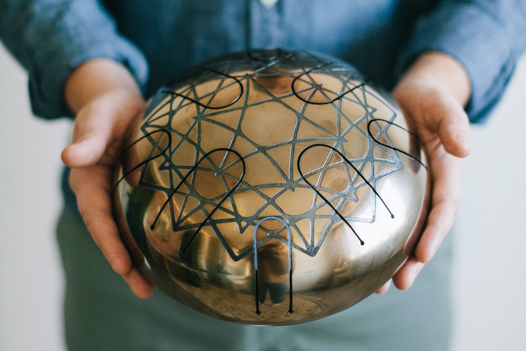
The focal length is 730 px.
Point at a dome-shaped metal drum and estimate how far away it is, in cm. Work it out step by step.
Location: (270, 188)
Edge pixels: (114, 197), (426, 178)
Span in the image = √((426 − 114)² + (197 − 178)²) = 313 px
Real span ≈ 22.0 cm
Depth = focal length × real span / span in the image = 730 × 22.0 / 313 = 51.3 cm
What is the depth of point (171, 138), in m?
0.531
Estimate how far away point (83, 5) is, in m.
0.708
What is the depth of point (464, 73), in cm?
70.8
